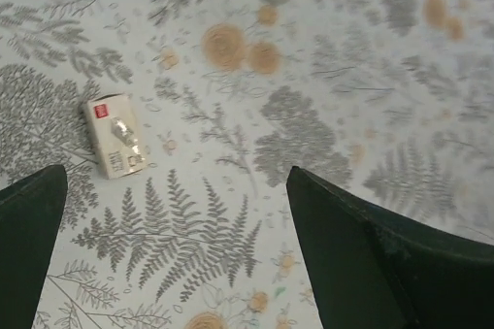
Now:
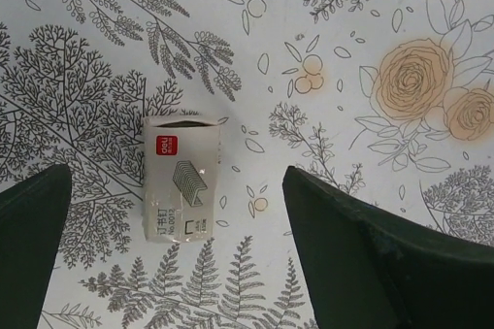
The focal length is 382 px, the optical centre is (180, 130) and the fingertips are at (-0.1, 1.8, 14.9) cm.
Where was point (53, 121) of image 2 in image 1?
[25, 124]
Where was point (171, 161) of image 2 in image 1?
[107, 120]
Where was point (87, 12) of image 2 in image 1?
[30, 52]
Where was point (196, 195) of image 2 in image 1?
[128, 138]
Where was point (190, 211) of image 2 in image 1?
[128, 150]
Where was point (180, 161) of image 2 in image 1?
[112, 118]
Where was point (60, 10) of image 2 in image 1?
[13, 54]
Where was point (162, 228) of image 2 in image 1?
[115, 166]
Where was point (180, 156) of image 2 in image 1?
[111, 115]
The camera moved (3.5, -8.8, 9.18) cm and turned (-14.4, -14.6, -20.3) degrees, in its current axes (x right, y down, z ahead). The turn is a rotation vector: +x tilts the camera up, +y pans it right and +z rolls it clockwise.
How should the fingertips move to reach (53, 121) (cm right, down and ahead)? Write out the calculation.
Same point in image 1: (25, 124)
Lens distortion: small
With the camera's turn undone = (25, 124) rotated by (14.4, 14.6, 20.3) degrees = (152, -6)
Shift in y = -6 - 121 = -127 px
Pixels from centre = -6 - 130 = -136 px
Depth = (focal length × move down - pixels from centre × move ahead) / shift = (382 × (-8.8) - (-136) × 9.18) / (-127) = (-3361.6 - (-1248.48)) / (-127) = -2113.12 / (-127) = 16.6 cm
Right of the camera = (x - centre x) × depth / focal length = (53 - 180) × 16.6 / 382 = -5.5 cm
Down from the camera = (y - centre y) × depth / focal length = (121 - 130) × 16.6 / 382 = -0.4 cm
From the fingertips = (right, down, depth) - fingertips = (-5.5, -0.4, 16.6) - (-0.1, 1.8, 14.9) = (-5.4, -2.2, 1.7) cm
If I closed now, would that point be between the fingertips? no
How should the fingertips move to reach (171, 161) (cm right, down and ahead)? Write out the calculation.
Same point in image 1: (107, 120)
Lens distortion: small
With the camera's turn undone = (107, 120) rotated by (14.4, 14.6, 20.3) degrees = (228, 15)
Shift in y = 15 - 161 = -146 px
Pixels from centre = 15 - 130 = -115 px
Depth = (focal length × move down - pixels from centre × move ahead) / shift = (382 × (-8.8) - (-115) × 9.18) / (-146) = (-3361.6 - (-1055.7)) / (-146) = -2305.9 / (-146) = 15.8 cm
Right of the camera = (x - centre x) × depth / focal length = (171 - 180) × 15.8 / 382 = -0.4 cm
Down from the camera = (y - centre y) × depth / focal length = (161 - 130) × 15.8 / 382 = 1.3 cm
From the fingertips = (right, down, depth) - fingertips = (-0.4, 1.3, 15.8) - (-0.1, 1.8, 14.9) = (-0.3, -0.5, 0.9) cm
If I closed now, would that point be between the fingertips? maybe
